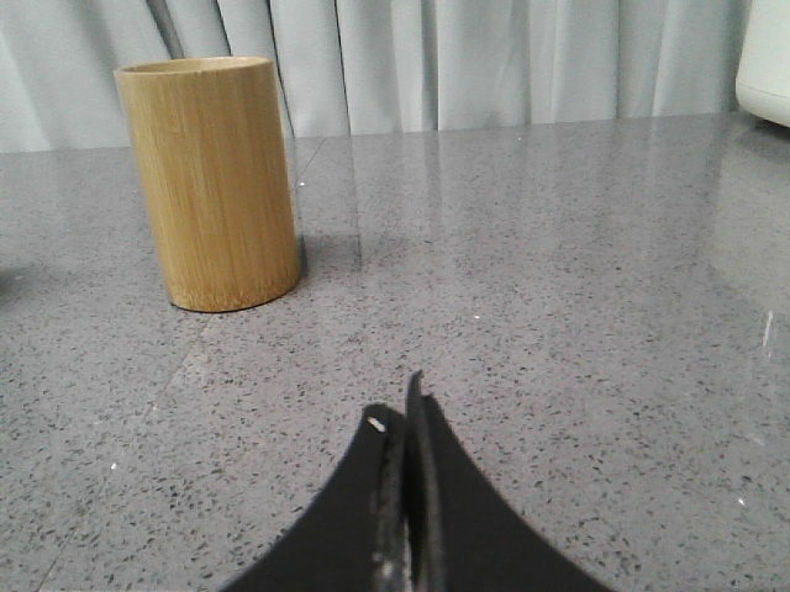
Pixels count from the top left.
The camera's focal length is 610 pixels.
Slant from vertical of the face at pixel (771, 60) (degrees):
3
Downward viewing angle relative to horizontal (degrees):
27
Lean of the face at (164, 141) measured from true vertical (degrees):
2
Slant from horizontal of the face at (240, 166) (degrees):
89
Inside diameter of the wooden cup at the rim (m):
0.074
